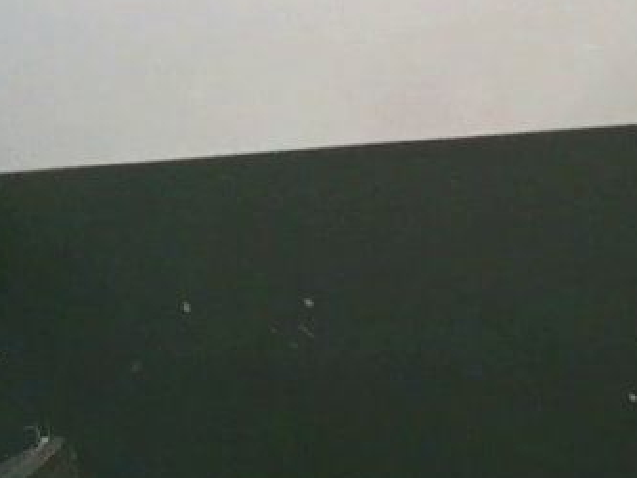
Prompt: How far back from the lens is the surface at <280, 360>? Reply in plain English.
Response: In this image, the depth of the surface at <280, 360> is roughly 19.7 inches.

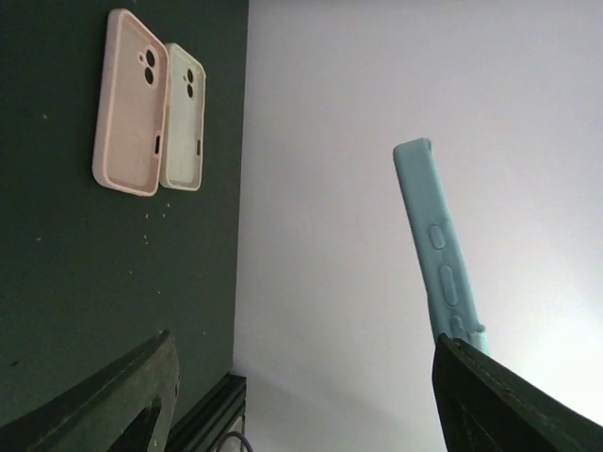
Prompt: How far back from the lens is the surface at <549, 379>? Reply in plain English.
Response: In this image, the depth of the surface at <549, 379> is roughly 23.6 inches.

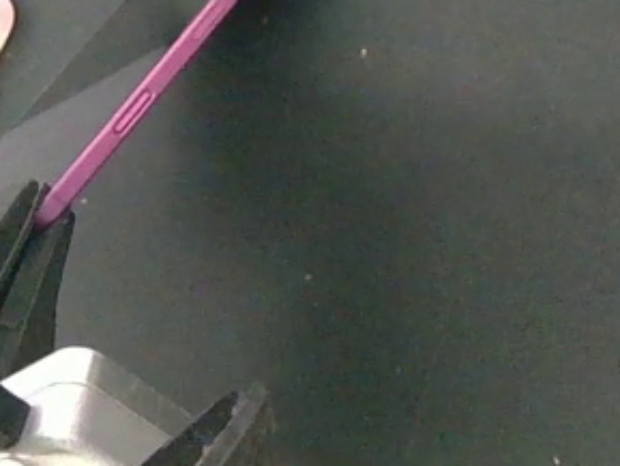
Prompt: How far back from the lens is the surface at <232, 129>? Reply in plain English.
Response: In this image, the depth of the surface at <232, 129> is roughly 13.0 inches.

